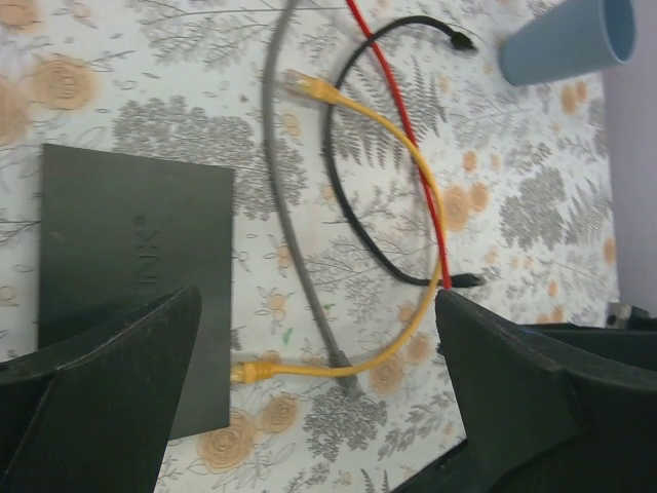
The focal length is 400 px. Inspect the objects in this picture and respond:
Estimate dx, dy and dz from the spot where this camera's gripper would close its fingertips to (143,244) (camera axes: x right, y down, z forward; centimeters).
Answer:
(-9.5, -2.1, 6.8)

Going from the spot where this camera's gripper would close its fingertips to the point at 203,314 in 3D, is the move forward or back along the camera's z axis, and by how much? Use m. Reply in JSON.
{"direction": "forward", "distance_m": 0.087}

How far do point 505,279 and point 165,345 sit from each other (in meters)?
0.417

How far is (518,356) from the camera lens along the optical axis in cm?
8.8

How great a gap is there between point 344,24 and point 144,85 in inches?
6.76

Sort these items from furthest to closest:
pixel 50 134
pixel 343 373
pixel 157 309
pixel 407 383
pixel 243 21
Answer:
pixel 407 383 > pixel 343 373 > pixel 243 21 > pixel 50 134 > pixel 157 309

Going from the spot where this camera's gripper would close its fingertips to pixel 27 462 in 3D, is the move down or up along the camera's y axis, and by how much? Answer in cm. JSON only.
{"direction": "down", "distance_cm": 1.7}

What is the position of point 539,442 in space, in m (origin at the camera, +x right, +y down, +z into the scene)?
(0.044, 0.039, 0.080)

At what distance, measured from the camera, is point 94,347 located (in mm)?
88

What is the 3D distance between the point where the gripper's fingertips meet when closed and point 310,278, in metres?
0.155

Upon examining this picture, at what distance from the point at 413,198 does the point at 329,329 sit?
0.475 ft

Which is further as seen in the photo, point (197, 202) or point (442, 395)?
point (442, 395)

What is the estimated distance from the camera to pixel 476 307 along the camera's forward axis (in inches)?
4.73

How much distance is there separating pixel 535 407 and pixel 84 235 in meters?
0.207

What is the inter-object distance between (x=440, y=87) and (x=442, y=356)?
0.261 m

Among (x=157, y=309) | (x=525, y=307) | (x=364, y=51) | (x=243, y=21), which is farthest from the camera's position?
(x=525, y=307)

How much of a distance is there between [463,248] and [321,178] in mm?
181

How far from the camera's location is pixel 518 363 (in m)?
0.088

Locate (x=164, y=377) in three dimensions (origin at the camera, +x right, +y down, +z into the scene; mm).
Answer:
(-46, 37, 118)

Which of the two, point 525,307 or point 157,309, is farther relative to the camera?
point 525,307

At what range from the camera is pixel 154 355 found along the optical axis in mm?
110

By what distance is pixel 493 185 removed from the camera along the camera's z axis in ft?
1.429

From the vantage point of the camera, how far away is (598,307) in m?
0.584

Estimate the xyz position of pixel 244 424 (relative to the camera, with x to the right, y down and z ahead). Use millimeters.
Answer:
(-52, 121, 278)

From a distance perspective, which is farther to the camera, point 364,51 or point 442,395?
point 442,395

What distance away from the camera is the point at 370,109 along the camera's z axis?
0.329m

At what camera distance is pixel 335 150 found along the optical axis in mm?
319
